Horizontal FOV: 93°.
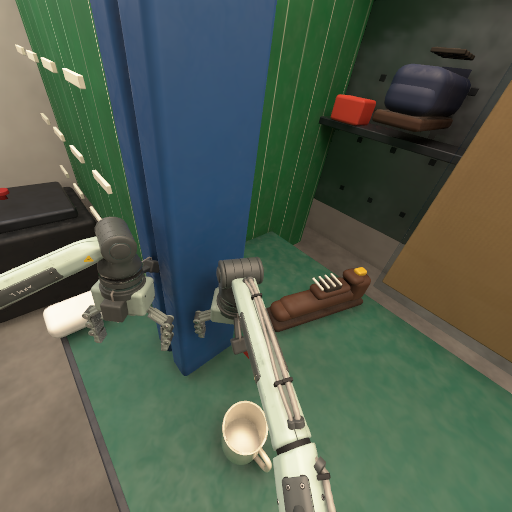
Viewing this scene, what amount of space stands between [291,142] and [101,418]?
1.100 metres

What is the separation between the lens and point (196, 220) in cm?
38.2

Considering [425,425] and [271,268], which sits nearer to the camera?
[425,425]

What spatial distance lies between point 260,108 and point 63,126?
63.75 inches

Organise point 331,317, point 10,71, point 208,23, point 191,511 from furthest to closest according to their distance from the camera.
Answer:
point 10,71, point 331,317, point 191,511, point 208,23

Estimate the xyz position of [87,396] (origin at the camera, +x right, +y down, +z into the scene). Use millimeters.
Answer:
(-411, 343, 586)

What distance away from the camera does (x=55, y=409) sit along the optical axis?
116.9 cm

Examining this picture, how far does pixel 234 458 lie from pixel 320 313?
500 millimetres

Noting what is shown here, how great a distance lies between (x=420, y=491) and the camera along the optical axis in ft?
1.740

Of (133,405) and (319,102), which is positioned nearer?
(133,405)

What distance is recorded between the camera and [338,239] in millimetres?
2637

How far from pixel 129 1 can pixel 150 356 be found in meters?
0.719

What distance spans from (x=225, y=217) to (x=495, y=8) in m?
1.095

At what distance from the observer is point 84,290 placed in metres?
1.699

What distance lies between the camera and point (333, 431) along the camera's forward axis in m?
0.598

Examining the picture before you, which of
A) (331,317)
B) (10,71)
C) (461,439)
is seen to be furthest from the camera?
(10,71)

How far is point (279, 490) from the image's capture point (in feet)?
0.679

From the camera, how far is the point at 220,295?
1.334 feet

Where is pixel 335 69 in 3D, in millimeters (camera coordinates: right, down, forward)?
(319, -749, 963)

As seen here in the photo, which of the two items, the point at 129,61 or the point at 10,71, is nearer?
the point at 129,61

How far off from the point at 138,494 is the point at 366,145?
4.634 ft

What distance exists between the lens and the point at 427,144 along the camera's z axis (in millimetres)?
846

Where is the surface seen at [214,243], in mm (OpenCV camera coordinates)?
(-76, -23, 440)
